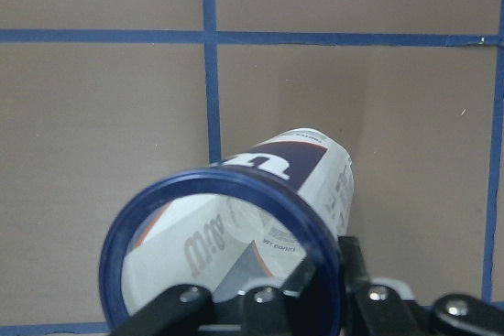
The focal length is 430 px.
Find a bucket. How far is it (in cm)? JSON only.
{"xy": [229, 227], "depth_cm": 19.5}
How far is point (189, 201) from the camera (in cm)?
17.4
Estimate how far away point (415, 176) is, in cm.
36.7
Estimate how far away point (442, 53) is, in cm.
35.5
